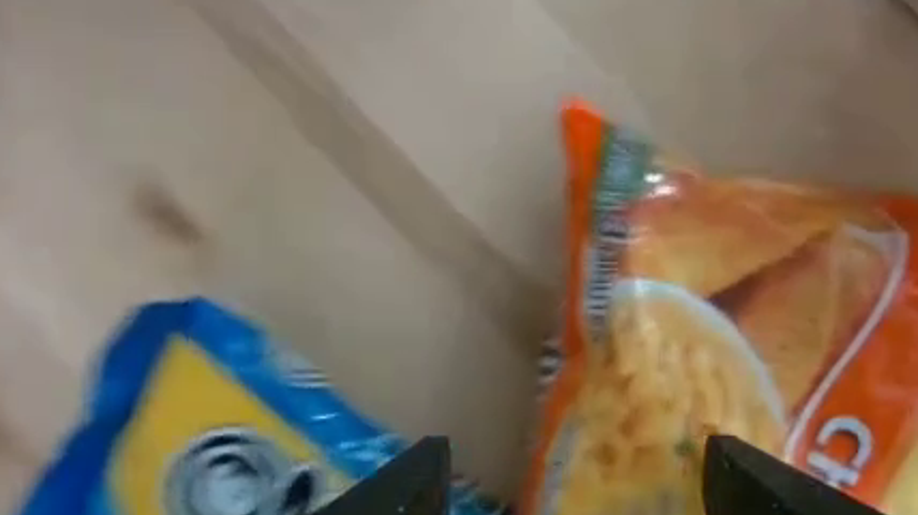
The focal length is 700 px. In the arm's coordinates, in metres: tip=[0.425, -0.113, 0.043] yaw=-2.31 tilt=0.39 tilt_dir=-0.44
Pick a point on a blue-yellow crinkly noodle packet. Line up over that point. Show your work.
Blue-yellow crinkly noodle packet: pixel (219, 445)
Where the gripper would land: (600, 476)
Gap right in the picture ≈ -0.070 m
Gap up in the picture ≈ 0.003 m
Picture right, in the arm's axes = (cos(yaw), sin(yaw)) = (cos(-2.31), sin(-2.31)) = (-0.674, -0.739)
Picture up, in the arm's axes = (-sin(yaw), cos(yaw)) = (0.739, -0.674)
Move = gap right * picture right + gap up * picture up = -0.070 * (-0.674, -0.739) + 0.003 * (0.739, -0.674) = (0.049, 0.050) m
New position = tip + move = (0.425, -0.113) + (0.049, 0.050) = (0.474, -0.063) m
Distance to move = sqrt(0.049^2 + 0.050^2) = 0.070 m
Lined up before moving (within 0.02 m)? 0.070 >= 0.02, so no
